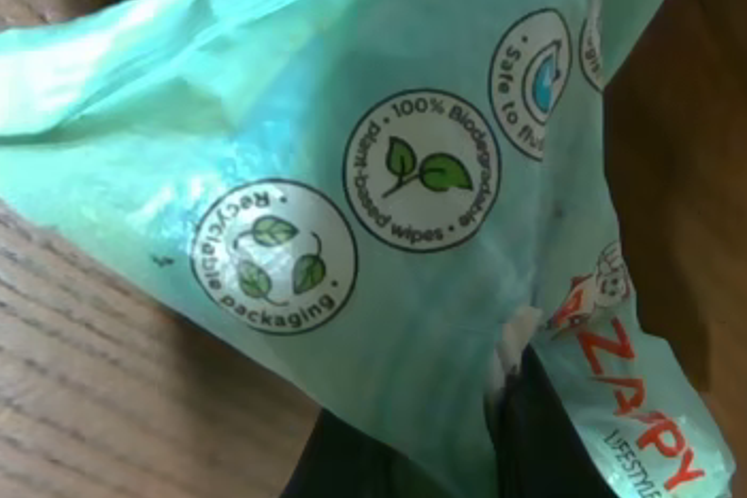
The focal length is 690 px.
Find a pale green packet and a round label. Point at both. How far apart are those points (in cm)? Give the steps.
Pale green packet: pixel (301, 133), depth ≈ 7.2 cm
Round label: pixel (422, 160), depth ≈ 7.3 cm
Difference across the image ≈ 1.3 cm
Depth difference = 7.3 − 7.2 = 0.1 cm
Distance = √(difference across the image² + depth difference²) = √(1.3² + 0.1²) = 1.3 cm
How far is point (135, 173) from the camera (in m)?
0.073
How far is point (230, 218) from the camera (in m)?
0.072
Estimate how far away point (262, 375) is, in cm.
10.4
